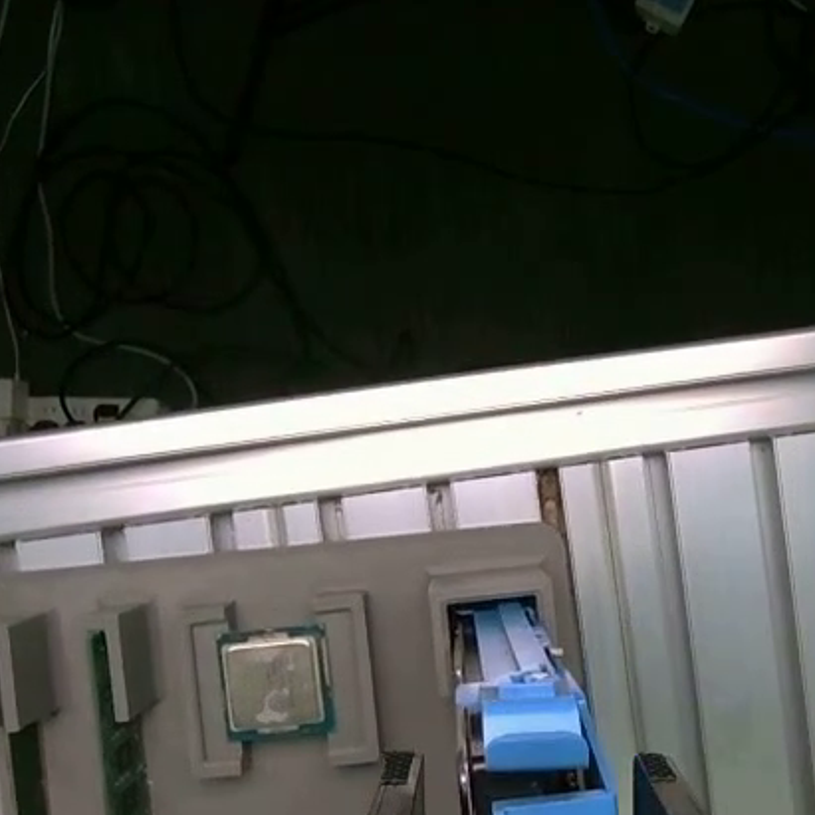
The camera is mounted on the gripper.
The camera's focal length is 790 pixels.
Prompt: does moving the disk located at <524, 659> to the grey tray located at <371, 568> mean bringing it closer to the camera or farther from the camera?
Response: farther

Prompt: Is the processor located at <272, 683> narrow enough to go between the gripper's fingers at their full opening of 8cm?
Response: Yes.

Prompt: So if the processor located at <272, 683> were to go to where the grey tray located at <371, 568> is, what's that move in the camera's left/right, up/down and forward/back? Answer in centimetres. Roughly is fine. Positive means right and down and forward.
Response: [3, -4, 1]

Prompt: right or left: where does the disk located at <524, 659> have to go to get to the processor located at <272, 683>?
Response: left

